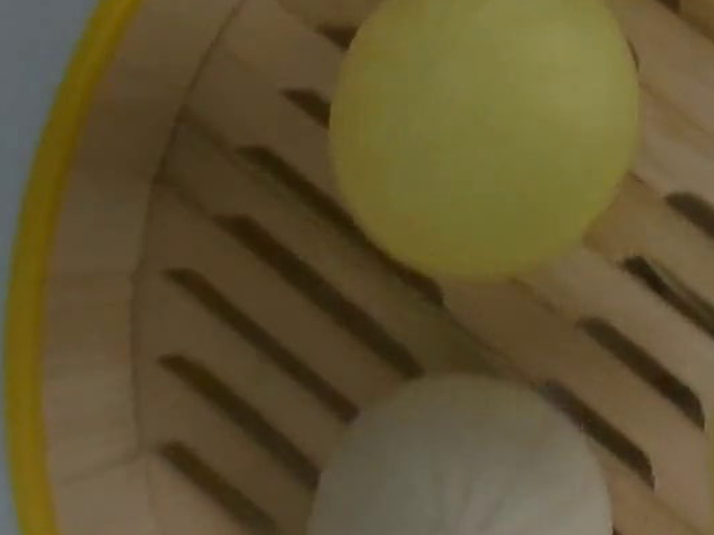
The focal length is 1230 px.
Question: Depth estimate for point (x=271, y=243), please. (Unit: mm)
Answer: 252 mm

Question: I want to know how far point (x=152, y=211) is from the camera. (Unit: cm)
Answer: 26.1 cm

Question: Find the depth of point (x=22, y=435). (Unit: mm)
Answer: 224 mm

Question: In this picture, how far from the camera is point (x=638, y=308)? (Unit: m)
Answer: 0.224 m

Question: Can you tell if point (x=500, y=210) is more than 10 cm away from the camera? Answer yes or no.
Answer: Yes

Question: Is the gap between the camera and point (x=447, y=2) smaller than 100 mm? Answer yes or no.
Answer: No

